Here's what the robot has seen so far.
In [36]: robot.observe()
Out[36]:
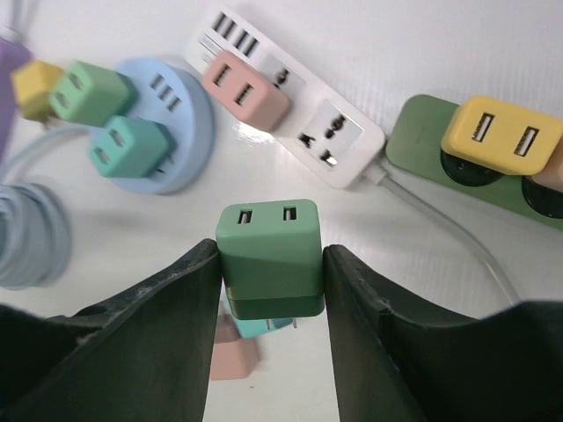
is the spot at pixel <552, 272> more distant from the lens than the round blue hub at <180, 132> No
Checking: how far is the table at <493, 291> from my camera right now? About 22 cm
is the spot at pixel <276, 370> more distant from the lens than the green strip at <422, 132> Yes
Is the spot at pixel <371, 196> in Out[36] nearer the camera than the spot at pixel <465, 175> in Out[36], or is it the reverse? The spot at pixel <465, 175> in Out[36]
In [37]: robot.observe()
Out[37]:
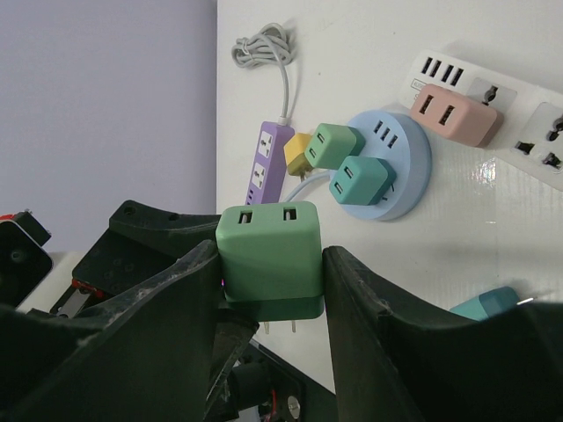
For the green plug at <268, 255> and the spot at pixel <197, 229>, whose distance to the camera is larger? The spot at pixel <197, 229>
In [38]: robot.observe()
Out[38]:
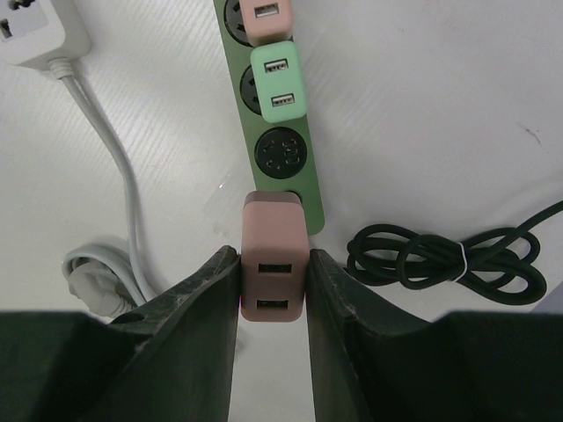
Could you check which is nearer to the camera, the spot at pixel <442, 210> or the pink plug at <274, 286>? The pink plug at <274, 286>
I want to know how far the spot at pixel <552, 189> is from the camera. About 28 cm
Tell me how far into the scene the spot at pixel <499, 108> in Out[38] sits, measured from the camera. About 26 cm
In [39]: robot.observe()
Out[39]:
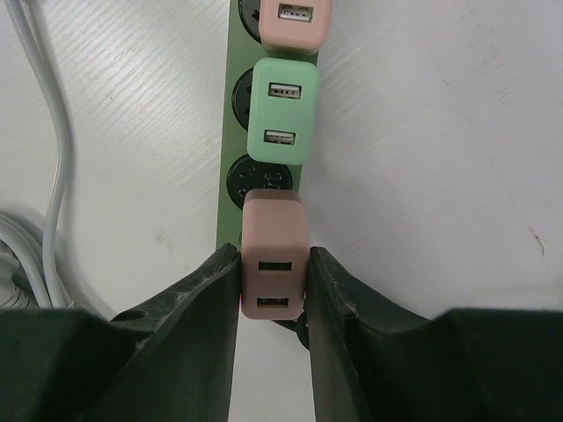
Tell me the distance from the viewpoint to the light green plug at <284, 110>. About 13 cm
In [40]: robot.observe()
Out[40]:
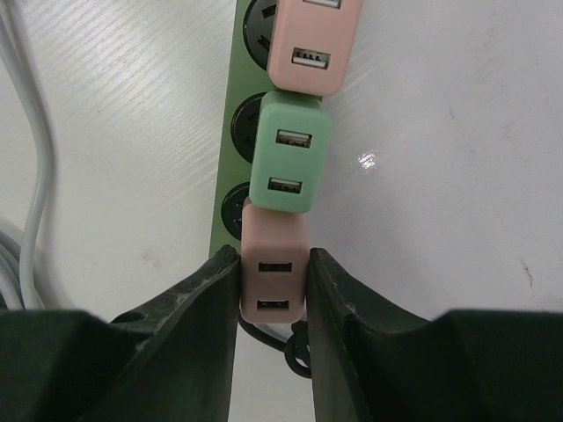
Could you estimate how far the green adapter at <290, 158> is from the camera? About 12 cm
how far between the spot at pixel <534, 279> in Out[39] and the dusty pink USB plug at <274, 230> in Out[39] About 22 cm
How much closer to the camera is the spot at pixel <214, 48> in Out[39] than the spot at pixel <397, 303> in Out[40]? 5 cm
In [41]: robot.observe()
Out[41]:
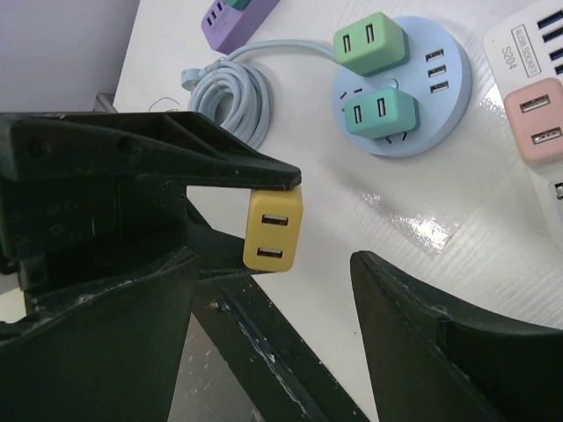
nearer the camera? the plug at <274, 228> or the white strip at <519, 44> The plug
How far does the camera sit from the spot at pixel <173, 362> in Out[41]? About 12 cm
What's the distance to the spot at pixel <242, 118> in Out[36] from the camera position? About 19 cm
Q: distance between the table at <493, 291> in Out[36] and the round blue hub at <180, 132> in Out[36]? About 24 cm
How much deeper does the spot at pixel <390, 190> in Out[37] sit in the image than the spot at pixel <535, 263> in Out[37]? About 7 cm
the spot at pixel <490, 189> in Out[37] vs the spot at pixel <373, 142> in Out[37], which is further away The spot at pixel <373, 142> in Out[37]
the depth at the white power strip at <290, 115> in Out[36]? About 23 cm
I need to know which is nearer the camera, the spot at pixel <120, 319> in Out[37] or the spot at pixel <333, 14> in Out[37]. The spot at pixel <120, 319> in Out[37]
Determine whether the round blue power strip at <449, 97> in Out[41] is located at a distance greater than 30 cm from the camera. No
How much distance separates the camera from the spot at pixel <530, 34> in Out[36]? About 20 cm
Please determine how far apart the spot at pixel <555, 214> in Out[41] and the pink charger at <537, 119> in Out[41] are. About 7 cm
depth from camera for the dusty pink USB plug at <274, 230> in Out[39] About 13 cm
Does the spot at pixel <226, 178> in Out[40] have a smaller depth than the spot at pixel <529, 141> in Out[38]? Yes
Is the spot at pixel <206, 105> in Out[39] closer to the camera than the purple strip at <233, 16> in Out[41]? Yes
